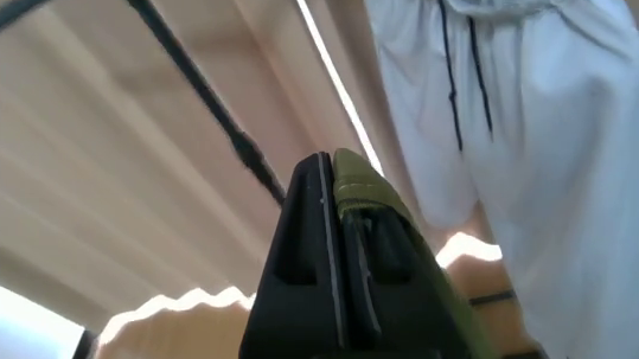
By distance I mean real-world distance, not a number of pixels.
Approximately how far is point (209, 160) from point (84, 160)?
12.02 inches

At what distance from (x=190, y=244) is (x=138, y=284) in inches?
15.11

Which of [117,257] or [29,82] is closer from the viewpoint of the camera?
[29,82]

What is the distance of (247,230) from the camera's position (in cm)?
111.3

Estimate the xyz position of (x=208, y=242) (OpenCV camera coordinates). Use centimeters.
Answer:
(-33.9, 19.1, 116.2)

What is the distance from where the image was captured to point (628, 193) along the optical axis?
292 mm

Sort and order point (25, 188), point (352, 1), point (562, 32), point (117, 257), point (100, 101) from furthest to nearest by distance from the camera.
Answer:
point (117, 257)
point (25, 188)
point (100, 101)
point (352, 1)
point (562, 32)

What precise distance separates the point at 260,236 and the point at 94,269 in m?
0.645

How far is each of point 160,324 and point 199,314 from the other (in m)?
0.186

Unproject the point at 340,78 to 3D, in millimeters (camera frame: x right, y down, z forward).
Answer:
(40, -188, 725)

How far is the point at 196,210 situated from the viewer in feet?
3.438

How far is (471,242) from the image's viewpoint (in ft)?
3.850

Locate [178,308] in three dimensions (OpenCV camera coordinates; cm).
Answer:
(-56.4, 51.7, 151.4)

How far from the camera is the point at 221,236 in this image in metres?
1.141

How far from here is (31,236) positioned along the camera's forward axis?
45.29 inches

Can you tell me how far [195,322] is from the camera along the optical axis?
1436 millimetres

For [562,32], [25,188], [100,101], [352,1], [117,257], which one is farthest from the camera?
[117,257]

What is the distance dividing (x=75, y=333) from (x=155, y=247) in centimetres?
68.0

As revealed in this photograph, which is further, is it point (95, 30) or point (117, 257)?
point (117, 257)

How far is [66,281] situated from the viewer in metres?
1.365

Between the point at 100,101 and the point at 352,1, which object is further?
the point at 100,101

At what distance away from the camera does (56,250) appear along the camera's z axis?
1208 millimetres

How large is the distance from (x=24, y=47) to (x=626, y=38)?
0.870 metres
